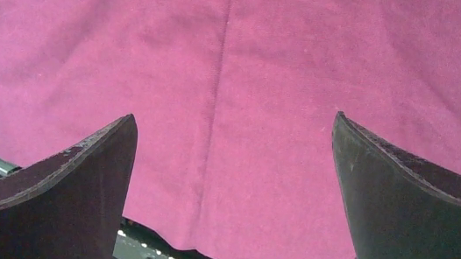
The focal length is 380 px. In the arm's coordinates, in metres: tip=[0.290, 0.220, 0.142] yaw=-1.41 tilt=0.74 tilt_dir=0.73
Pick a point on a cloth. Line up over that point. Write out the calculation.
Cloth: pixel (230, 3)
Going straight down, the gripper lands at: (316, 58)
Gap right in the picture ≈ -0.065 m
Gap up in the picture ≈ 0.034 m
Picture right, in the arm's axes = (cos(yaw), sin(yaw)) = (cos(-1.41), sin(-1.41)) = (0.160, -0.987)
Picture up, in the arm's axes = (-sin(yaw), cos(yaw)) = (0.987, 0.160)
Move = gap right × picture right + gap up × picture up = -0.065 × (0.160, -0.987) + 0.034 × (0.987, 0.160) = (0.023, 0.070) m
Target = tip + move = (0.290, 0.220) + (0.023, 0.070) = (0.313, 0.290) m
Distance to move = √(0.023² + 0.070²) = 0.074 m
Lined up before the move (within 0.02 m)? 0.074 ≥ 0.02, so no
